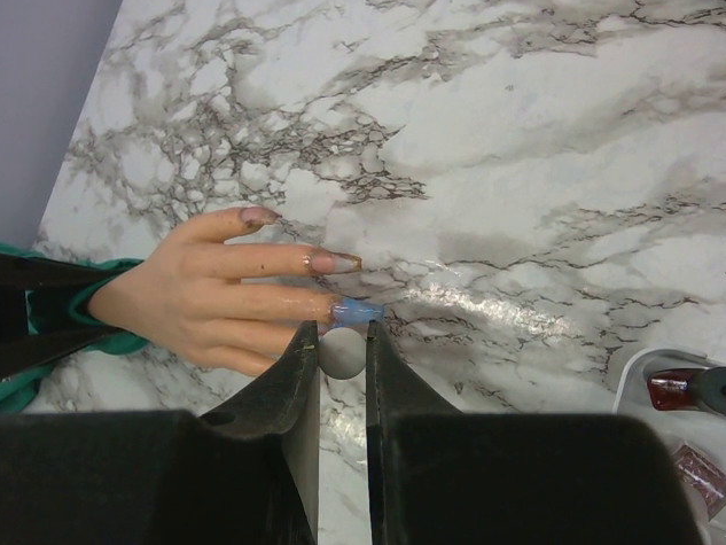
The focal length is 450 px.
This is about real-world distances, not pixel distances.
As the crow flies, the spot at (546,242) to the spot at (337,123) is 18.2 cm.
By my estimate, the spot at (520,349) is 23.5 cm from the camera.
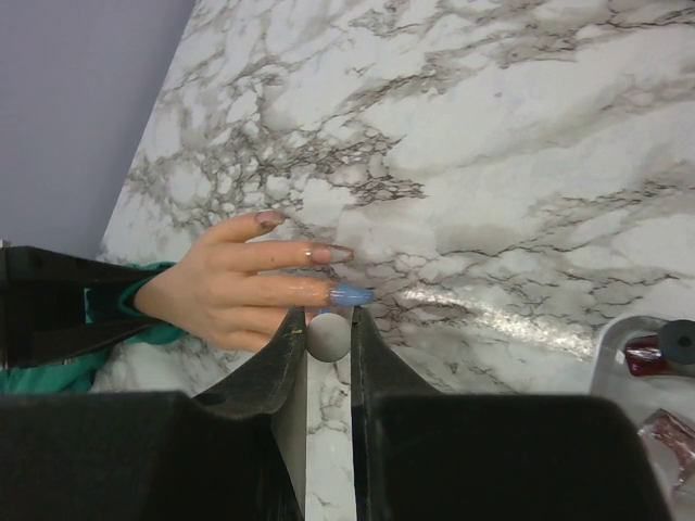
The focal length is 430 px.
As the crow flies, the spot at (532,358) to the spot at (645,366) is 6.2 cm.
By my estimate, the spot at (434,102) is 31.4 cm from the camera.
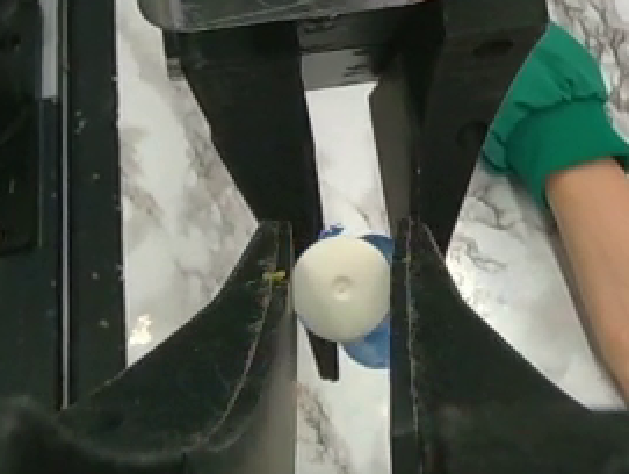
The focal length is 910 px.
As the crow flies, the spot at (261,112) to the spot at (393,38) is 4.4 cm.
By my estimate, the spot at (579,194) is 48.9 cm from the camera.
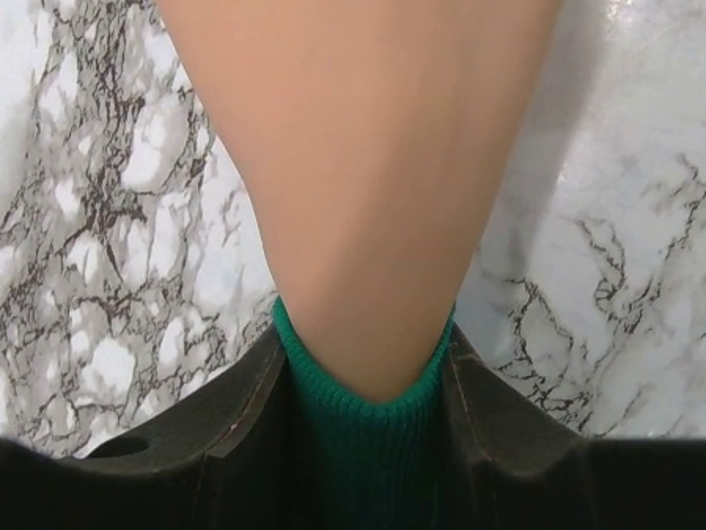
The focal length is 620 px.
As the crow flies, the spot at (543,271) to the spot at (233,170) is 11.1 cm.
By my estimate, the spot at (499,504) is 6.1 cm from the camera.
